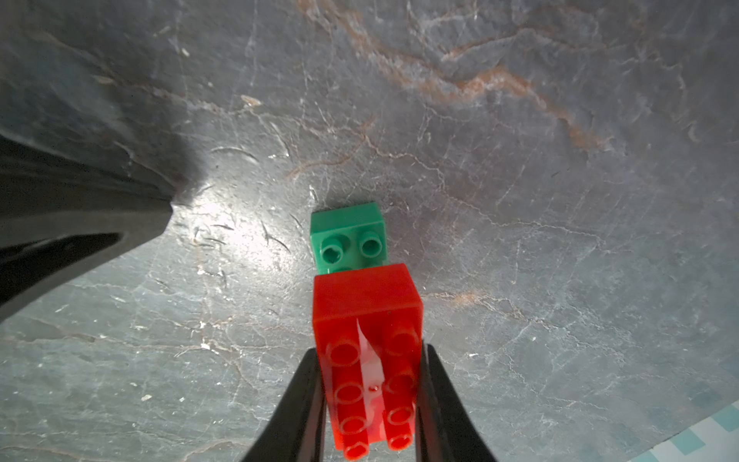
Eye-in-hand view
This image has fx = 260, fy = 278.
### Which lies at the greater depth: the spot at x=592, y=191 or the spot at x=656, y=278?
The spot at x=656, y=278.

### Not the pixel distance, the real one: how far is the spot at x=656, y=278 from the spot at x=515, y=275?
11.7cm.

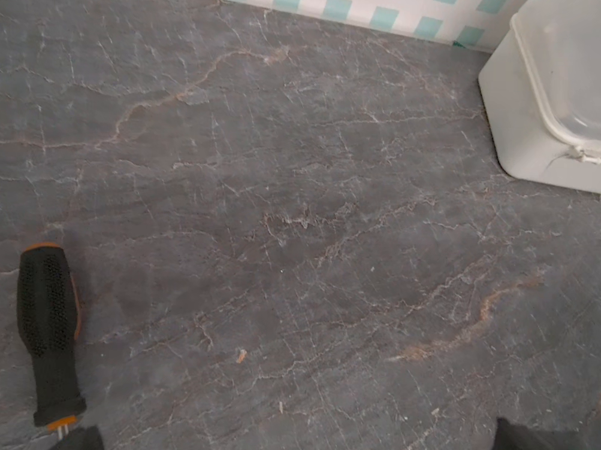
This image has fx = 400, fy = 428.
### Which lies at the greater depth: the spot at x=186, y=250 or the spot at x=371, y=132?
The spot at x=371, y=132.

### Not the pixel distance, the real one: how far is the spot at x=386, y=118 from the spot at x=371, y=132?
2.6cm.

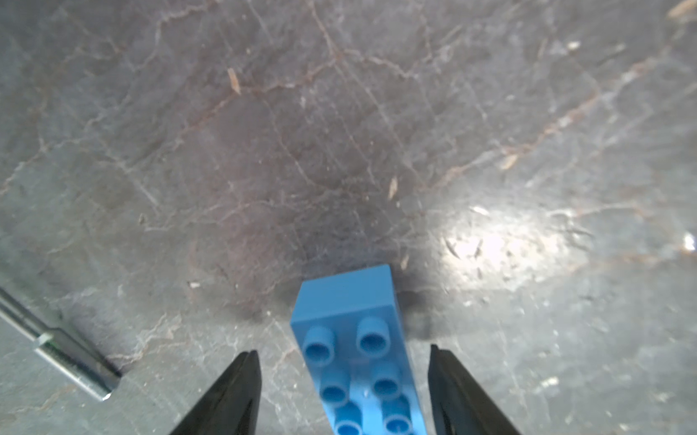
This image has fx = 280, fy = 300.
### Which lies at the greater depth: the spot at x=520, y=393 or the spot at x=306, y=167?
The spot at x=520, y=393.

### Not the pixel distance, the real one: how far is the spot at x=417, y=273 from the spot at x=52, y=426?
20.2cm.

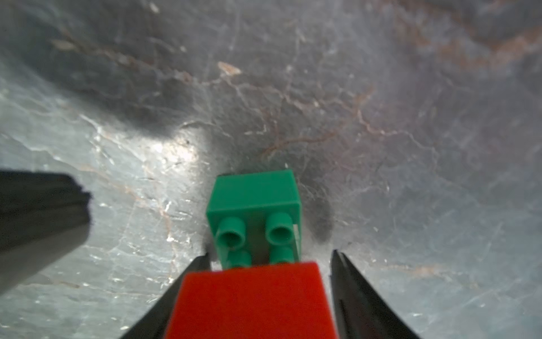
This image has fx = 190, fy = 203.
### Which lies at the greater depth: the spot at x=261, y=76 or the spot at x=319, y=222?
The spot at x=319, y=222.

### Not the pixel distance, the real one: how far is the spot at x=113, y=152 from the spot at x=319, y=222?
9.1cm.

